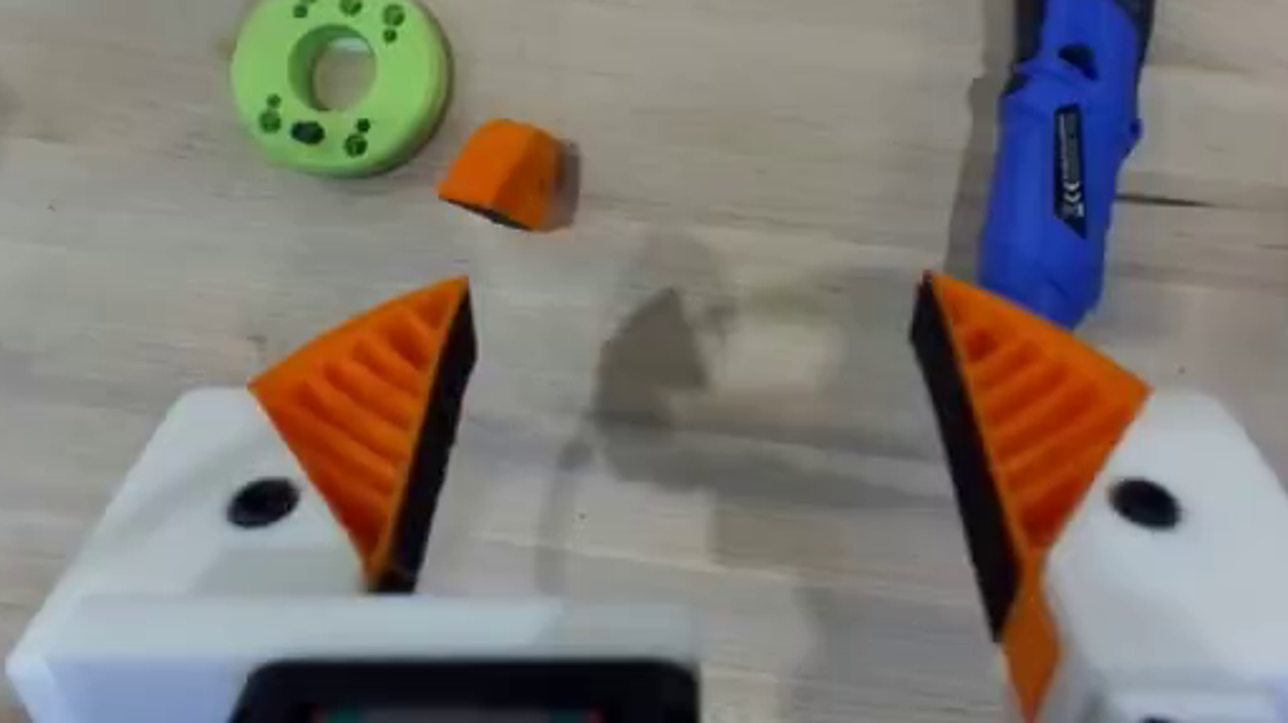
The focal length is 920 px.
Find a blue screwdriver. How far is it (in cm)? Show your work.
Location: (1075, 96)
Endpoints: (1008, 73), (1136, 101)
Size in the image = √((1136 − 1008)² + (101 − 73)²) = 131 px
Real size ≈ 4.9 cm
Distance from the camera = focal length × real size ÷ size in the image = 920 × 4.9 ÷ 131 = 34.4 cm
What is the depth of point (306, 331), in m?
0.402
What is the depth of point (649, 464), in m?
0.392
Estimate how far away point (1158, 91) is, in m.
0.393
